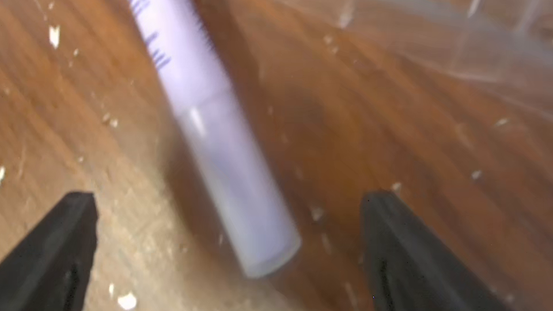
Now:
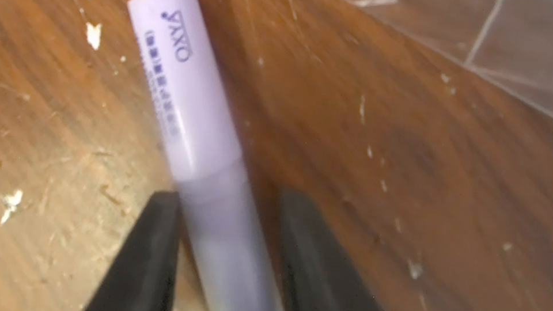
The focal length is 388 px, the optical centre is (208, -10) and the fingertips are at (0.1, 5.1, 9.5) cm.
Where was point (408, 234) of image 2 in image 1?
[308, 181]
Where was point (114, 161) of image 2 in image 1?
[69, 136]
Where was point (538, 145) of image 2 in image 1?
[414, 90]
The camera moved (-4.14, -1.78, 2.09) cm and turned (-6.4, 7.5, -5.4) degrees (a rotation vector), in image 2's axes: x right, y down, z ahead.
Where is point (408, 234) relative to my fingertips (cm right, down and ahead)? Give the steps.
Same point in image 1: (308, 181)
Lens distortion: small
With the camera's turn undone = (308, 181) rotated by (6.4, -7.5, 5.4) degrees = (237, 132)
Parallax in x = 237 - 408 = -171 px
Pixels from centre = 237 - 208 = 29 px
Depth = (focal length * move right - pixels from centre * move ahead) / parallax = (388 * (-4.14) - 29 * 2.09) / (-171) = (-1606.32 - 60.61) / (-171) = -1666.93 / (-171) = 9.7 cm
Right of the camera ~ 5.0 cm
Down from the camera ~ 5.8 cm
Offset = (right, down, depth) - fingertips = (5.0, 5.8, 9.7) - (0.1, 5.1, 9.5) = (4.9, 0.7, 0.2) cm
Is that point where the fingertips would close? maybe
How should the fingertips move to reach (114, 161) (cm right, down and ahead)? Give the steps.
Same point in image 1: (69, 136)
Lens distortion: small
With the camera's turn undone = (69, 136) rotated by (6.4, -7.5, 5.4) degrees = (3, 79)
Parallax in x = 3 - 114 = -111 px
Pixels from centre = 3 - 208 = -205 px
Depth = (focal length * move right - pixels from centre * move ahead) / parallax = (388 * (-4.14) - (-205) * 2.09) / (-111) = (-1606.32 - (-428.45)) / (-111) = -1177.87 / (-111) = 10.6 cm
Right of the camera ~ -2.6 cm
Down from the camera ~ 4.4 cm
Offset = (right, down, depth) - fingertips = (-2.6, 4.4, 10.6) - (0.1, 5.1, 9.5) = (-2.7, -0.7, 1.1) cm
Is that point where the fingertips would close? maybe
